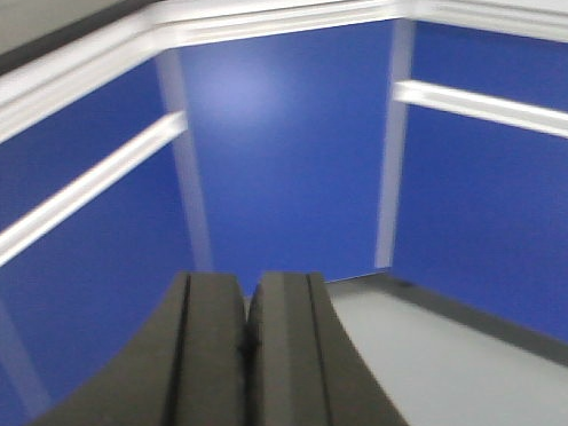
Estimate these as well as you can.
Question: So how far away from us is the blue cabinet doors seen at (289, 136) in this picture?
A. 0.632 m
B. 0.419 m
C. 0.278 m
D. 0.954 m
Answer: D

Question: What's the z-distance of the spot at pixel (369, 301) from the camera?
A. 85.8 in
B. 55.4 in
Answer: B

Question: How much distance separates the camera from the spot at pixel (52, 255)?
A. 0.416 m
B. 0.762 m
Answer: B

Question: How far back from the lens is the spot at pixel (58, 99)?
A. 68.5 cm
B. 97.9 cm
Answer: A

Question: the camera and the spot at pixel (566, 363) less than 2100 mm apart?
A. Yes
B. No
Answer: A

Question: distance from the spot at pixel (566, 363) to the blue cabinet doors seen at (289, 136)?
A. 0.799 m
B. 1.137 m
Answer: A

